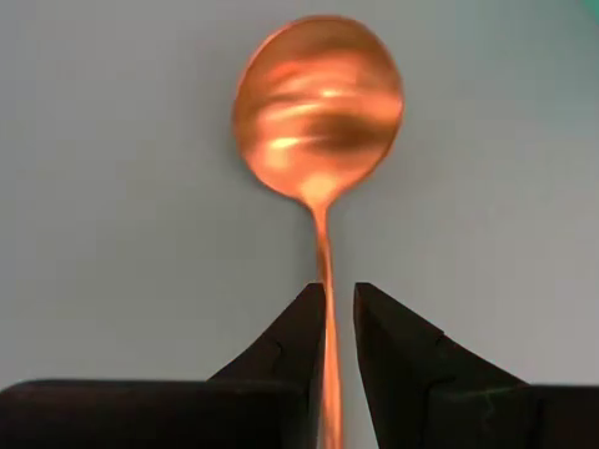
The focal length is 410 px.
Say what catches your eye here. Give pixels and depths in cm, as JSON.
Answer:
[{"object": "gold-copper spoon", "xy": [320, 105], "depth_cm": 12.3}]

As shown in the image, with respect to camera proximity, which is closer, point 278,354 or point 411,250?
point 278,354

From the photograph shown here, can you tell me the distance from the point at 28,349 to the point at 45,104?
0.268 ft

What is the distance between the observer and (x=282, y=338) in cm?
7.2

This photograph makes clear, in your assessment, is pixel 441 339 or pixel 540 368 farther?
pixel 540 368

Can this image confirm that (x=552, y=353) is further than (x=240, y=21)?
Yes

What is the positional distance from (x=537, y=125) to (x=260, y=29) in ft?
0.381

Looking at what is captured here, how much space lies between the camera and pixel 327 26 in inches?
4.73

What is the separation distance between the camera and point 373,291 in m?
0.098

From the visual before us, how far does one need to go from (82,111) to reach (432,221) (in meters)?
0.131

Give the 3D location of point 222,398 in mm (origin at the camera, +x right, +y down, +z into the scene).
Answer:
(-7, 15, 35)

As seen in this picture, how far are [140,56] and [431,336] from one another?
0.120 meters

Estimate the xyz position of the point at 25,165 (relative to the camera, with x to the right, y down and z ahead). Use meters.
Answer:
(-0.087, -0.019, 0.127)

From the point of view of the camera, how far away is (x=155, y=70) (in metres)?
0.131

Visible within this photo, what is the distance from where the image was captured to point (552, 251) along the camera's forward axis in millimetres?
175

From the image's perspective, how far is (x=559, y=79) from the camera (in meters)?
0.163

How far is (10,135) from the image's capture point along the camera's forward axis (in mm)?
125

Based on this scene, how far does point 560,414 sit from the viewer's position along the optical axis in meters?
0.035
